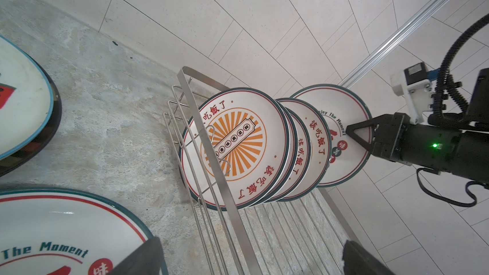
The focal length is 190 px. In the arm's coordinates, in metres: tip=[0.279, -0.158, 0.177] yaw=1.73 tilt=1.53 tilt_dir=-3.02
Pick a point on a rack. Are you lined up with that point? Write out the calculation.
Rack: at (293, 262)
Going straight down, the gripper lands: below the image
Gap right in the image ≈ 0.260 m
Gap up in the image ≈ 0.157 m
Image right, in the arm's axes = (cos(yaw), sin(yaw)) = (cos(1.73), sin(1.73)) = (-0.159, 0.987)
Image up, in the arm's axes = (-sin(yaw), cos(yaw)) = (-0.987, -0.159)
Move = gap right · image right + gap up · image up = 0.260 · (-0.159, 0.987) + 0.157 · (-0.987, -0.159) = (-0.196, 0.232) m
Target = tip + move = (0.279, -0.158) + (-0.196, 0.232) = (0.083, 0.074) m
Length of the move = √((-0.196)² + 0.232²) = 0.304 m
Lined up (within 0.02 m)? 0.304 ≥ 0.02, so no
